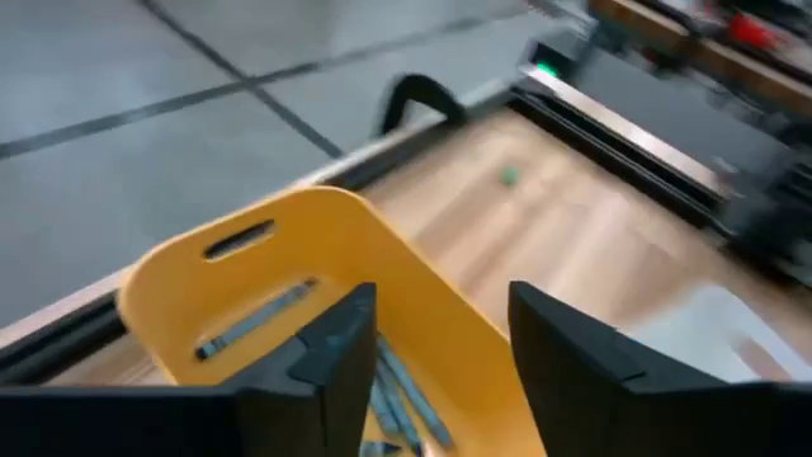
Forward gap along the approach axis between gripper tips and the orange bin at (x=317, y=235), in cm? A rough figure will do. Say it as you would aloud.
seventeen centimetres
Relative to where the hand is now, is the orange bin left or right?
left
